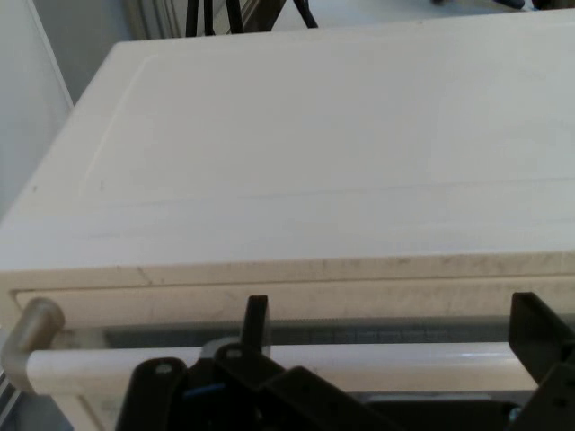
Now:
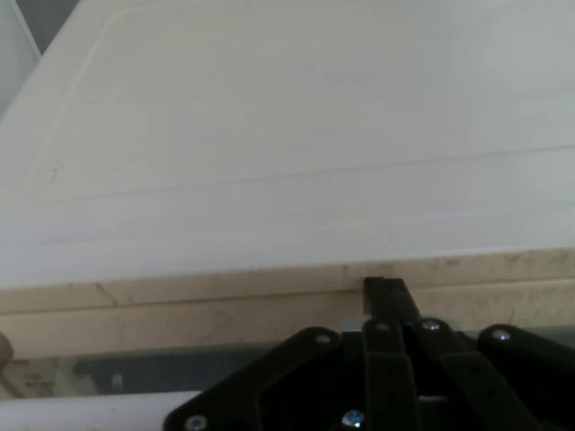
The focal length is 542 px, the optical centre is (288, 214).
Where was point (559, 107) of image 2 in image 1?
[496, 151]
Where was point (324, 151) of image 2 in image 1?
[314, 176]
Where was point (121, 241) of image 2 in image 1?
[156, 237]
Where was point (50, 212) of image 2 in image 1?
[99, 214]
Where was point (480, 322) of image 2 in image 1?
[424, 311]
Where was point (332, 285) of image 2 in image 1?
[315, 276]
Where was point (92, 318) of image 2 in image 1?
[131, 295]
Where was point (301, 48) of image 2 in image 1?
[300, 93]
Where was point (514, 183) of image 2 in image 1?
[454, 207]
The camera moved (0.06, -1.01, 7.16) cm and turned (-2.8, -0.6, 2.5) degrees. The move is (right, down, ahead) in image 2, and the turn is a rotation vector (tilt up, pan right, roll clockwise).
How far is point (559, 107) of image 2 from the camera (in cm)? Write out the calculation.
In image 1: (496, 151)
Lens distortion: small
With the camera's turn undone = (496, 151) rotated by (2.8, 0.6, -2.5) degrees = (501, 114)
Disparity in x = 501 - 559 = -58 px
Pixels from centre = 501 - 288 = 213 px
Depth = (focal length × move right - pixels from centre × move ahead) / disparity = (542 × 0.06 - 213 × 7.16) / (-58) = (32.52 - 1525.08) / (-58) = -1492.56 / (-58) = 25.7 cm
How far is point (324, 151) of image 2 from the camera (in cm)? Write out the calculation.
In image 1: (314, 176)
Lens distortion: small
With the camera's turn undone = (314, 176) rotated by (2.8, 0.6, -2.5) degrees = (318, 148)
Disparity in x = 318 - 324 = -6 px, too small to triangulate
Estimated depth ≈ 25.9 cm
